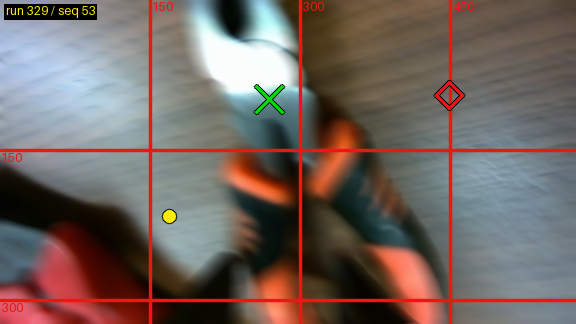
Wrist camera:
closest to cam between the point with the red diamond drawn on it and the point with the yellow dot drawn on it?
the point with the red diamond drawn on it
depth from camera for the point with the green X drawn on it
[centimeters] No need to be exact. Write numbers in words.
six centimetres
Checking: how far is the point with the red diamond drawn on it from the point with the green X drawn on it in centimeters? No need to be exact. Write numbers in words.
four centimetres
